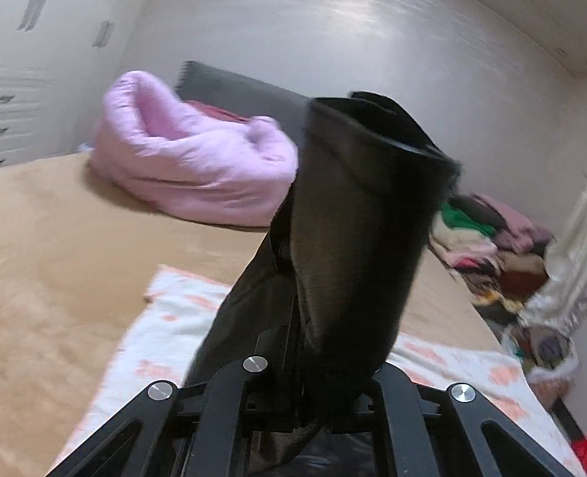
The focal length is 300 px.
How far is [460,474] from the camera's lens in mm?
47

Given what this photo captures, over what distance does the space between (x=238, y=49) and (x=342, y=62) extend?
2.607 ft

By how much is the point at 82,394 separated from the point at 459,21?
2.92 metres

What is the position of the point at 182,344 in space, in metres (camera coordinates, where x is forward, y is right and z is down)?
(0.458, -0.184, 0.174)

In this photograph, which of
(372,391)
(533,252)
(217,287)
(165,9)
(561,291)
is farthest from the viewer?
(165,9)

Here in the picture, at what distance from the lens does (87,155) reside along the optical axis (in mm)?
1103

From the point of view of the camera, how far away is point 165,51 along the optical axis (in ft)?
6.45

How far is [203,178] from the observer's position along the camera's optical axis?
883 mm

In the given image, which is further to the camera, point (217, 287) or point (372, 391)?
point (217, 287)

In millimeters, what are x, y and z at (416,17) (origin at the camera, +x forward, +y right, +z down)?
(1771, 937, -1729)

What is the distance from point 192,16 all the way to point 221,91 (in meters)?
0.83

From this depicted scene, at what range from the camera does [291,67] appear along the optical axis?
6.518ft

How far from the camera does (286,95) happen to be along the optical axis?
6.442ft

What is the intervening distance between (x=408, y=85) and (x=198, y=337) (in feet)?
7.27

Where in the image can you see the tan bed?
(15, 264)

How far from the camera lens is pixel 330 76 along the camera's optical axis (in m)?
1.99

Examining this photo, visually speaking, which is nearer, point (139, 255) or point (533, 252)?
point (139, 255)

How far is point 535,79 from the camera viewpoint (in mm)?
1768
